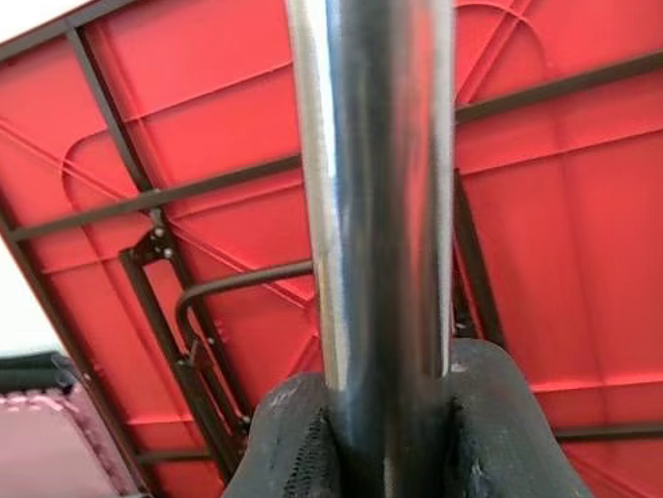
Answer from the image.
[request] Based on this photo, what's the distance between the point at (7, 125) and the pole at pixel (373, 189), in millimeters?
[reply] My estimate is 811 mm.
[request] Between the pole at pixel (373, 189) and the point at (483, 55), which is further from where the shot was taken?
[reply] The point at (483, 55) sits farther back.
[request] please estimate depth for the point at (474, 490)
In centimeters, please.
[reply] About 6.7 cm.
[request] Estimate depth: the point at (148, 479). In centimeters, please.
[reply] Close to 98.8 cm.
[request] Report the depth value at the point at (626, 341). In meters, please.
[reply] Looks like 0.646 m.
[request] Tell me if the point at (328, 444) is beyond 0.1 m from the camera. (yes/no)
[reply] No
